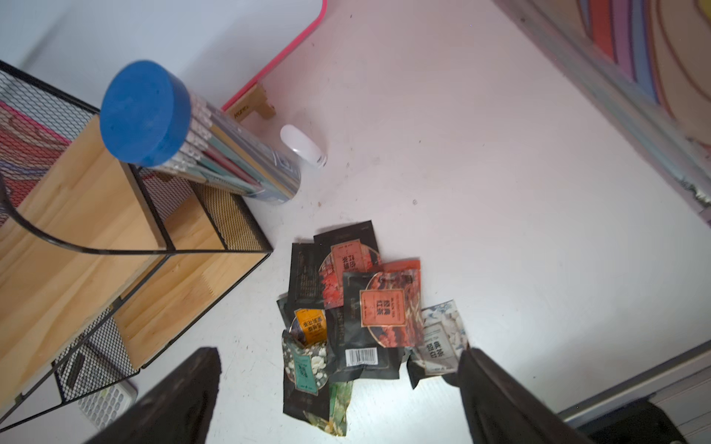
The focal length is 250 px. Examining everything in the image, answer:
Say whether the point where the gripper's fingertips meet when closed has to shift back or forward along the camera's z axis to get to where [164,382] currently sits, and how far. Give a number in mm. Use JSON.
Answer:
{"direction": "back", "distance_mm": 29}

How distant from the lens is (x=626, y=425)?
9.92 inches

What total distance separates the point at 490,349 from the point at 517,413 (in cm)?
25.7

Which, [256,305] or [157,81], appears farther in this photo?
[256,305]

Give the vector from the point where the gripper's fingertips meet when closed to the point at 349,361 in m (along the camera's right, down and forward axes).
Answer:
(0.002, 0.097, 0.187)

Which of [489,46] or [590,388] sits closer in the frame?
[590,388]

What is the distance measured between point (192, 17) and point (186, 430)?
0.353 metres

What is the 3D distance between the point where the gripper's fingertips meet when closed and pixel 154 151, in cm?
17.7

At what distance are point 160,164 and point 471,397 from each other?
0.744 feet

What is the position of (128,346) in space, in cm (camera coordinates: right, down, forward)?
(-34.4, 18.3, 39.1)

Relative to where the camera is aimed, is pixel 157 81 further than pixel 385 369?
No

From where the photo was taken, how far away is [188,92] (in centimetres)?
17.8

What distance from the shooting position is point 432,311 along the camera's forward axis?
0.978 feet

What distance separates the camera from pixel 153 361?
0.396 m

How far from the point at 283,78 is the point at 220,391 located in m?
0.403

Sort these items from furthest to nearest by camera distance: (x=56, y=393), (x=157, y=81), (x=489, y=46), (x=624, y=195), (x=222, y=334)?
(x=56, y=393), (x=222, y=334), (x=489, y=46), (x=624, y=195), (x=157, y=81)

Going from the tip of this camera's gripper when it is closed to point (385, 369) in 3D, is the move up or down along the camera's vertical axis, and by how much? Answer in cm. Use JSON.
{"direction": "down", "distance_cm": 10.3}

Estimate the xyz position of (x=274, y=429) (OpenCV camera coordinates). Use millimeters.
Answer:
(-97, 261, 335)

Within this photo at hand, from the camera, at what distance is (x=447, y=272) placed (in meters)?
0.299

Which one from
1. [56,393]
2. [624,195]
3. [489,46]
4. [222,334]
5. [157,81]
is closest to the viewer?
[157,81]

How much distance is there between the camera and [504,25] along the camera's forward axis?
0.311m

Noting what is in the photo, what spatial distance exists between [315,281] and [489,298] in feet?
0.686

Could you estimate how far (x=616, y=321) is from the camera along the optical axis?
25.8cm

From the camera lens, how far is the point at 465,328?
0.288 meters

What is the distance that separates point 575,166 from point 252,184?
0.361 m

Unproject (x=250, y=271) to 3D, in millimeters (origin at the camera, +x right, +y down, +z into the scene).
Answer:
(-138, 67, 359)

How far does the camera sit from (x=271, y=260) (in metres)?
0.360
